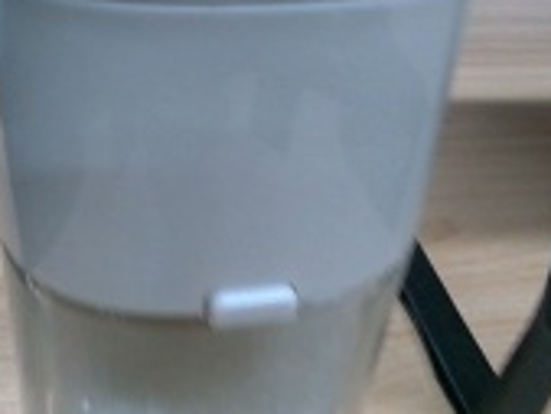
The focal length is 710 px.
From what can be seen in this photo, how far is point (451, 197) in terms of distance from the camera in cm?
29.4

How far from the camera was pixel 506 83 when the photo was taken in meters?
0.380

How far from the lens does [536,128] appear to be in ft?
1.129

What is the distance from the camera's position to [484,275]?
0.259m

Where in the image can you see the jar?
[220,96]

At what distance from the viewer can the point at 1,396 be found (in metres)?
0.191

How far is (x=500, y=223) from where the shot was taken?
0.284 meters

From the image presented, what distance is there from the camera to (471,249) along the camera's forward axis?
27.0cm

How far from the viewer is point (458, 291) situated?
250 millimetres
